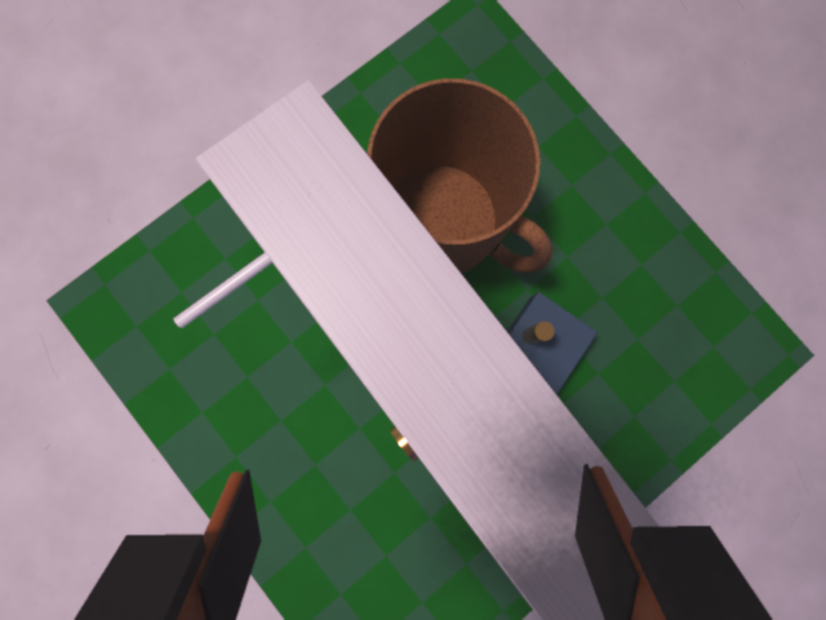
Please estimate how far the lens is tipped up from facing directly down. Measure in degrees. 8°.
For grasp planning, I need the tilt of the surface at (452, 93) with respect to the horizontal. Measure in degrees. 90°.
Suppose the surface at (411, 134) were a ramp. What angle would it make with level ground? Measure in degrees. 89°.
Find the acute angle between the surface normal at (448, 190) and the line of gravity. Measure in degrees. 0°.
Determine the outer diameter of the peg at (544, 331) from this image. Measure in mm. 11 mm.
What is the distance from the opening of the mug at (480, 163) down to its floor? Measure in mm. 102 mm.
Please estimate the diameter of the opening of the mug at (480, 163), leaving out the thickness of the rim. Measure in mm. 82 mm.
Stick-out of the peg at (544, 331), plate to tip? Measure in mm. 34 mm.
